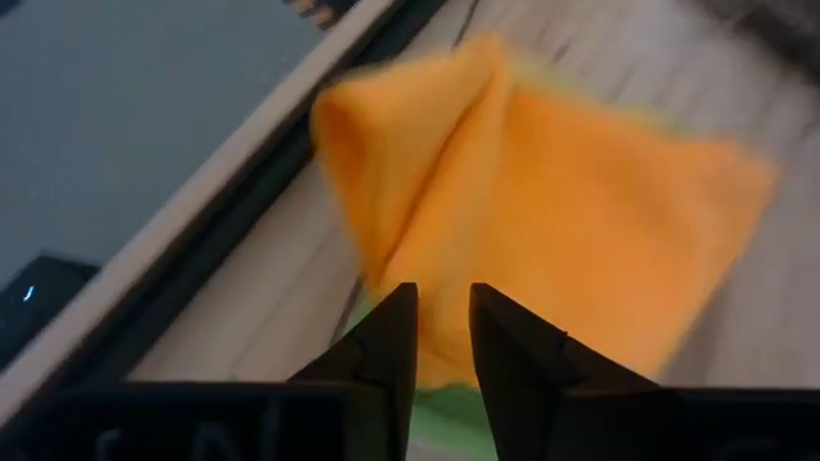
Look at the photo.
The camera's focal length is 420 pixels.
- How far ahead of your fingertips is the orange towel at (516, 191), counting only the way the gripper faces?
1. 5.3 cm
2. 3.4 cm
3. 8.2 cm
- 3
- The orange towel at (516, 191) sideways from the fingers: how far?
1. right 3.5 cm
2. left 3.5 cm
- 1
